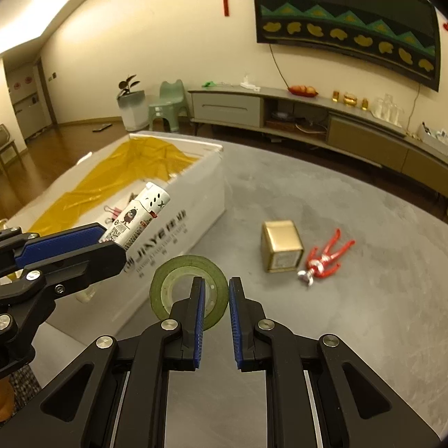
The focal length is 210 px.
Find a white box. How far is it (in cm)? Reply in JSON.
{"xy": [196, 192], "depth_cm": 27.0}
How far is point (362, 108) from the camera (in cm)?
111.2
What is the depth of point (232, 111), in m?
1.446
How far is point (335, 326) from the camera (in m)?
0.212
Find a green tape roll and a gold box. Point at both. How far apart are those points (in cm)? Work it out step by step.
Green tape roll: at (185, 265), depth ≈ 12.6 cm
Gold box: at (281, 241), depth ≈ 25.6 cm
Offset in the image plane ≈ 10.1 cm
Depth offset = 25.6 − 12.6 = 13.0 cm
Straight-line distance = √(offset in the image plane² + depth offset²) = √(10.1² + 13.0²) = 16.5 cm
